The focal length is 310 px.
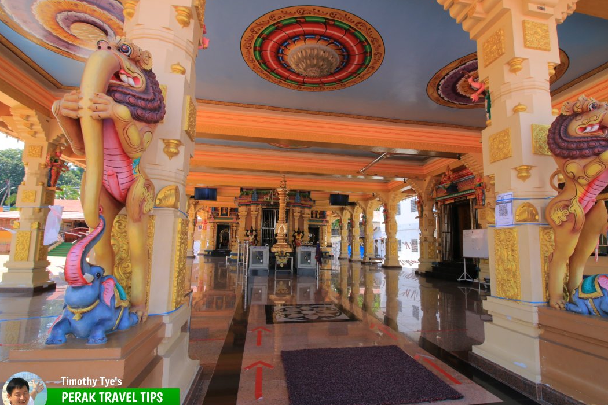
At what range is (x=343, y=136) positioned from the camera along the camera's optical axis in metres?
6.55

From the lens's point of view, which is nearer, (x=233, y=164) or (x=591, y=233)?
(x=591, y=233)

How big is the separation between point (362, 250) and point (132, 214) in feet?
65.6

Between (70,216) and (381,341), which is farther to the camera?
(70,216)

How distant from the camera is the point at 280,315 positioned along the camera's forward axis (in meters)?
4.22

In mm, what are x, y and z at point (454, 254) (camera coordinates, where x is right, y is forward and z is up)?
(4905, 9741, -1713)

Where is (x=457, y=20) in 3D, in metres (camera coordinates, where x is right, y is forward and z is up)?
(1.38, 2.71, 1.62)

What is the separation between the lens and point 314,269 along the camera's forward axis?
9876 millimetres

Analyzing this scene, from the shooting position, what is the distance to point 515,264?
7.24ft

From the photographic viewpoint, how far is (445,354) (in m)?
2.67

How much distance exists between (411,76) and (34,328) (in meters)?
5.91

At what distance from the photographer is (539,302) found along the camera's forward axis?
205cm

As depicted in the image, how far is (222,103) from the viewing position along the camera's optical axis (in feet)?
19.9

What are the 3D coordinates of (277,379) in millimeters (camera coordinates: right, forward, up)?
(-182, 2206, -1275)

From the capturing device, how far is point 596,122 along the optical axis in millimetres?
1768

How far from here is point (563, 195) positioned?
1968 mm

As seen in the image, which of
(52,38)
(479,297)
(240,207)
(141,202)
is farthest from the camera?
(240,207)

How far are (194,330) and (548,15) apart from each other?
4.44m

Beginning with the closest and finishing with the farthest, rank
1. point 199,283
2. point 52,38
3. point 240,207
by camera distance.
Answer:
point 52,38, point 199,283, point 240,207

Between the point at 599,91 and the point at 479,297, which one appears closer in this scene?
the point at 599,91

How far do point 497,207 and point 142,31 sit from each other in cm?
278

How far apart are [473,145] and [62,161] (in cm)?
918

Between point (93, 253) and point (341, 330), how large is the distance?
2631 millimetres
